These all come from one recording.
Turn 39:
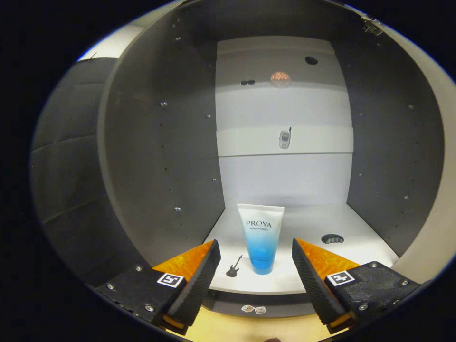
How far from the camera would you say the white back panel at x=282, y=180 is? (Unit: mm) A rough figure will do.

368 millimeters.

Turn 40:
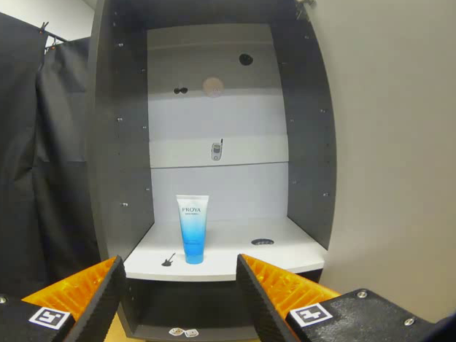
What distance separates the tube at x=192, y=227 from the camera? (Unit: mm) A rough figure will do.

355 millimeters.

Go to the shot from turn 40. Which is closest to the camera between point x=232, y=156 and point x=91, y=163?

Point x=91, y=163.

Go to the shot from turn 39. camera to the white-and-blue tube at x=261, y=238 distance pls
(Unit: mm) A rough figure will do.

147 millimeters.

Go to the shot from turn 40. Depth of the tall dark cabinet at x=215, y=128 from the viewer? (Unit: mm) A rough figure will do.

588 millimeters.

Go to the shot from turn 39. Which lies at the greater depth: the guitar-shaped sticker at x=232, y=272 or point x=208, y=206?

Point x=208, y=206.

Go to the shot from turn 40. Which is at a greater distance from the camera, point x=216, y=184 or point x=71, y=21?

Point x=71, y=21.

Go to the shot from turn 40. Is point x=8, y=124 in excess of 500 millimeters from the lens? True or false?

True.

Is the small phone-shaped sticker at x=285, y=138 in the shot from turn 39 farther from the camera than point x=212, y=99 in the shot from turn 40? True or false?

False.

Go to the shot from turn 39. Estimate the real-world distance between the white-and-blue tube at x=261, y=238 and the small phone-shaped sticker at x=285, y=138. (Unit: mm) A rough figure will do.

281 millimeters.

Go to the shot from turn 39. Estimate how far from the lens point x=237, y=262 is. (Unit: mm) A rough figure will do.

210 millimeters.

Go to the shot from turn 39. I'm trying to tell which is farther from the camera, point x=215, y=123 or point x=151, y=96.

Point x=215, y=123.

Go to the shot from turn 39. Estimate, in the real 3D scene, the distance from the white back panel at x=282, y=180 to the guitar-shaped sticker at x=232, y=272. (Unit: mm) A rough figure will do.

269 millimeters.

